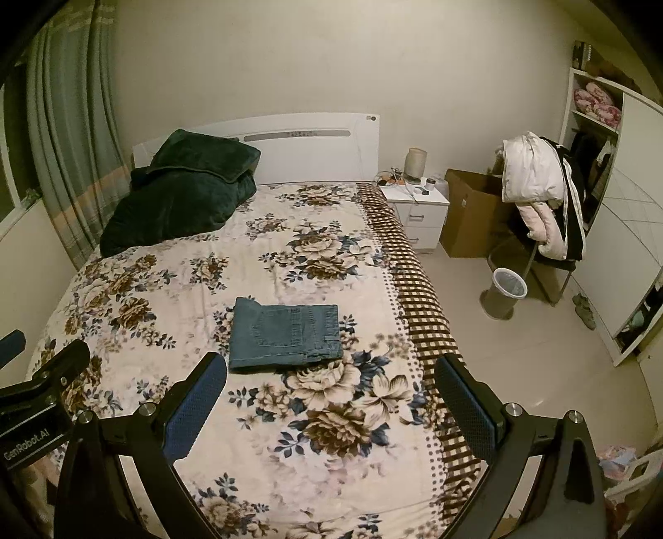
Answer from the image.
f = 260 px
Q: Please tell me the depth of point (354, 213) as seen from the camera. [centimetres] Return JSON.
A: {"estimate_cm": 127.9}
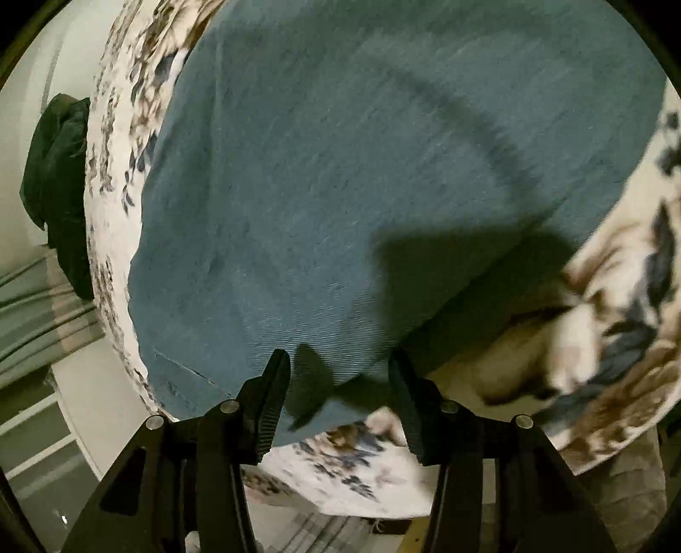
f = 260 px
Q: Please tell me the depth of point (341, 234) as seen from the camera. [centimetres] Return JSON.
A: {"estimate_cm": 9.7}
